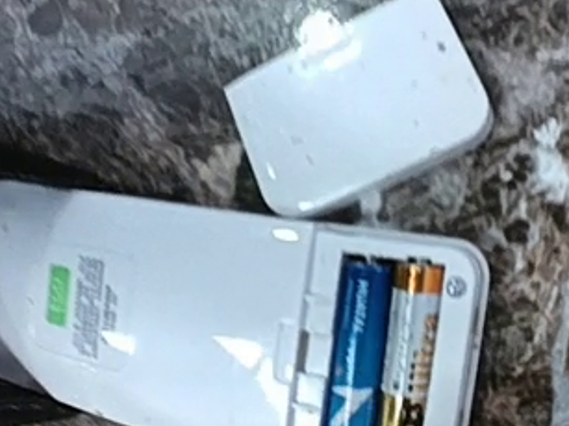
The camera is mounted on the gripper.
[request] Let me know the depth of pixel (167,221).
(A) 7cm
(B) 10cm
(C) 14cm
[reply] C
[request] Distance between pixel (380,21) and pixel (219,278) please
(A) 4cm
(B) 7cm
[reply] B
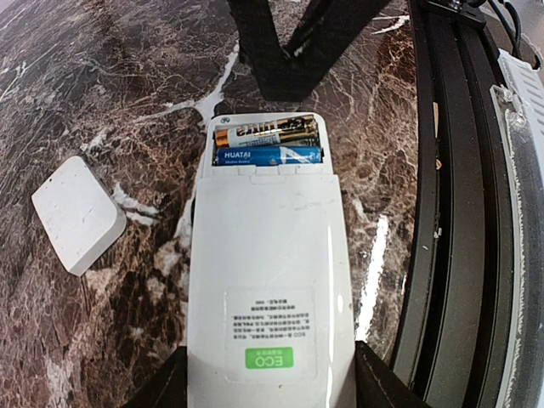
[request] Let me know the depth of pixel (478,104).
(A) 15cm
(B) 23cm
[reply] A
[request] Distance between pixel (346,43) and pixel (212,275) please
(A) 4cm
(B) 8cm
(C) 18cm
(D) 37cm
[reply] B
